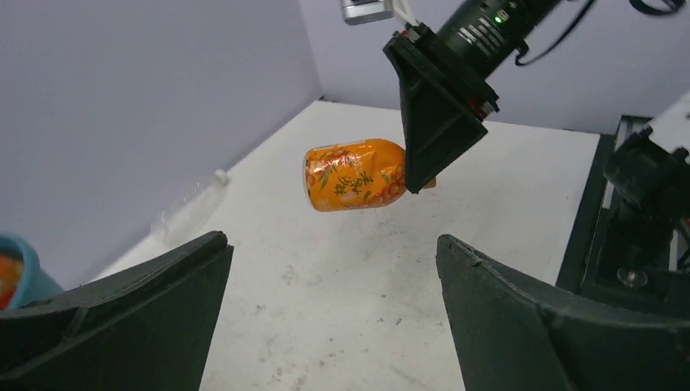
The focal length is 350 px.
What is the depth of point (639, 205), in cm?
39.1
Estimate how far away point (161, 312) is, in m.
0.094
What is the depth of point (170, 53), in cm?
67.2
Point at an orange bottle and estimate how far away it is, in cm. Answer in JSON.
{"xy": [353, 171], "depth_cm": 30.5}
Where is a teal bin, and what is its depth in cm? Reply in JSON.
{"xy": [37, 288], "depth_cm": 27.6}
